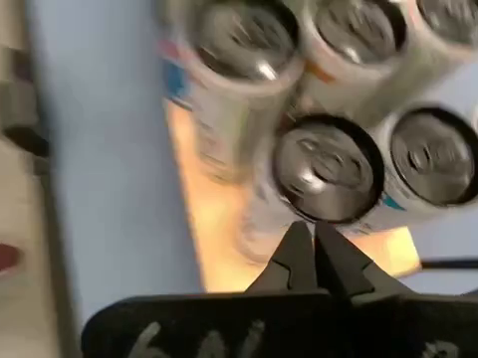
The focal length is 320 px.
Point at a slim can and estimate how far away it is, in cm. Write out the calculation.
Location: (238, 44)
Edges: (191, 95), (298, 79)
Size in the image = √((298 − 191)² + (95 − 79)²) = 108 px
Physical size ≈ 5.4 cm
Depth = focal length × physical size / size in the image = 320 × 5.4 / 108 = 16.0 cm
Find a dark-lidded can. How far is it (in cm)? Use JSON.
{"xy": [435, 159], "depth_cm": 15.8}
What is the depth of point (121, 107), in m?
0.31
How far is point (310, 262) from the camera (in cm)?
7.5
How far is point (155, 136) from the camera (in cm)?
31.4
